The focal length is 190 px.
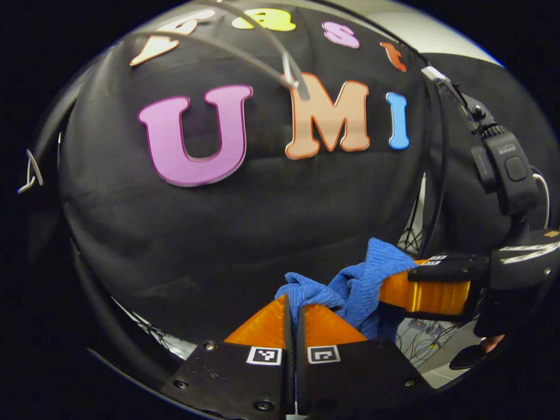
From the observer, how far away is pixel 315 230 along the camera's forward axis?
608mm

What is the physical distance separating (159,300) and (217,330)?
27.9 cm

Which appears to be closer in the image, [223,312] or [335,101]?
[335,101]

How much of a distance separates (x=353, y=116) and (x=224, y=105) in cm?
39.8

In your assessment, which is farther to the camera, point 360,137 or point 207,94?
point 360,137

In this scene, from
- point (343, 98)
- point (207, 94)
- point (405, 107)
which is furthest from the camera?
point (405, 107)

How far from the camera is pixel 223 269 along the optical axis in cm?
52.6

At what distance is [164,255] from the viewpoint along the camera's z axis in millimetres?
442

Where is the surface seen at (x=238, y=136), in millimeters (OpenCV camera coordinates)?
(-106, -210, 432)

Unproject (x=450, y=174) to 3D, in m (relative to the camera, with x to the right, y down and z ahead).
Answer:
(0.806, -0.201, 0.595)

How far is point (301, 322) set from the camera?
93mm

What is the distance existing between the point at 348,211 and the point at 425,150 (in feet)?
2.030

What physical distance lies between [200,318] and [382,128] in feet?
3.424

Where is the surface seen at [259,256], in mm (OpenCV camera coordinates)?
(-66, 165, 560)

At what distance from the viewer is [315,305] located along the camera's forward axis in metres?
0.117

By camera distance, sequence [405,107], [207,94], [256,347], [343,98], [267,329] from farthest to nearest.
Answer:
1. [405,107]
2. [343,98]
3. [207,94]
4. [267,329]
5. [256,347]

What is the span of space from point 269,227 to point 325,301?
428mm

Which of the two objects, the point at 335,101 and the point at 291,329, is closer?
the point at 291,329

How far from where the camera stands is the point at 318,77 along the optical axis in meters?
0.431

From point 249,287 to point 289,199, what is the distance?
1.191 ft

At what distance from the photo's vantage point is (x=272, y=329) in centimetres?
8.4

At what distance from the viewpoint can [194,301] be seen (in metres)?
0.510

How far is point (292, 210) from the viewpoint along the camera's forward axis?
21.95 inches
